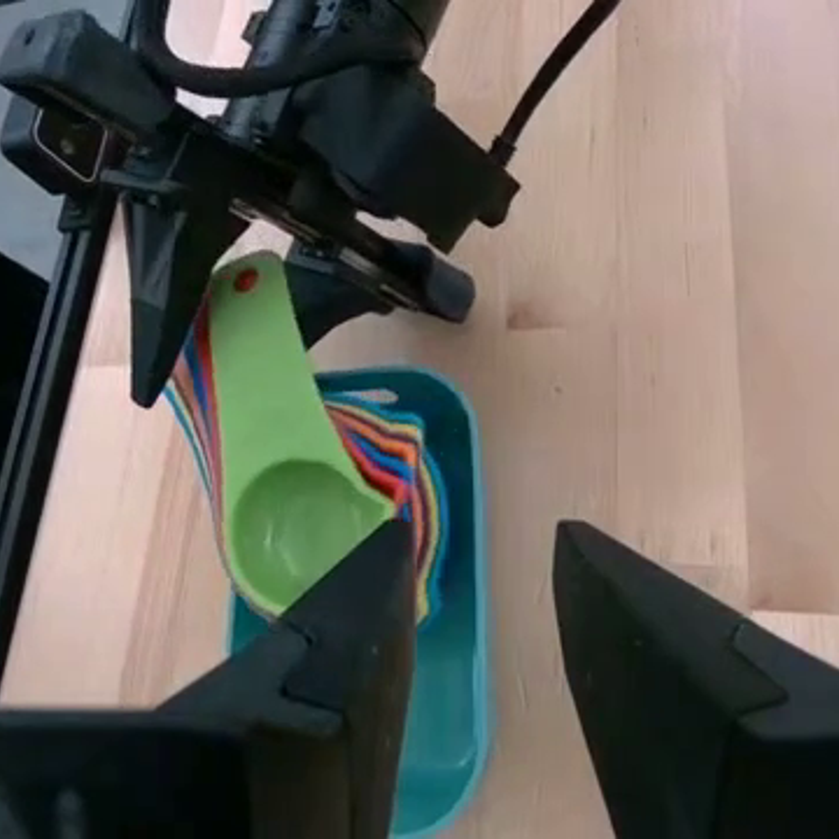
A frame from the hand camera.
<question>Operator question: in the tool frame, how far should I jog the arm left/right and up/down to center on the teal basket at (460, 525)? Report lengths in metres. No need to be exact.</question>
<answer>The in-plane displacement from the gripper axis to the teal basket at (460, 525) amounts to 0.01 metres right and 0.10 metres down.</answer>
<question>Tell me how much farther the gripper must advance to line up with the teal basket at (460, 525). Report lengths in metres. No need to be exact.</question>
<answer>Projected onto the approach axis, the distance from the fingertips to the teal basket at (460, 525) comes to 0.18 metres.</answer>
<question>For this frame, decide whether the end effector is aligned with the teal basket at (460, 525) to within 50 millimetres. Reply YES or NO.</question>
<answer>NO</answer>
